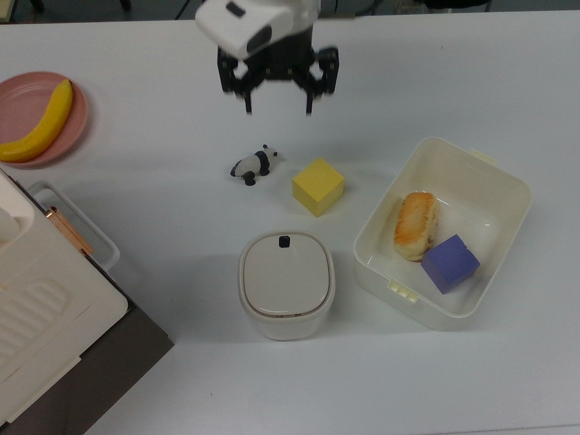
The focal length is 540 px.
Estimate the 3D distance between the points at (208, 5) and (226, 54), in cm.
10.5
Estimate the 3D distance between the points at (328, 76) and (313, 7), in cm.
12.3
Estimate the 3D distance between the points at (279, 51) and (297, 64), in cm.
5.9
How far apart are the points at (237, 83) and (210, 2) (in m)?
0.154
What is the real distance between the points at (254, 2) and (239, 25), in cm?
2.6
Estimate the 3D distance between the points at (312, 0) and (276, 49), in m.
0.070
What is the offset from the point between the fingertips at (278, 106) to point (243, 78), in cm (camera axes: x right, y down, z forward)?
-3.9, -2.5, -4.6
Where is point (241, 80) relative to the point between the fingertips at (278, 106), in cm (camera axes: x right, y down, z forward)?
-4.1, -2.3, -4.8
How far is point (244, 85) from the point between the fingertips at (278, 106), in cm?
7.1
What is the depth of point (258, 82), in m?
0.650
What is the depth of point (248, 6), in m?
0.512
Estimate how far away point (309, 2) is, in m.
0.525
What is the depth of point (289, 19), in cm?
52.5
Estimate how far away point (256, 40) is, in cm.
51.9
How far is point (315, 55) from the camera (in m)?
0.632
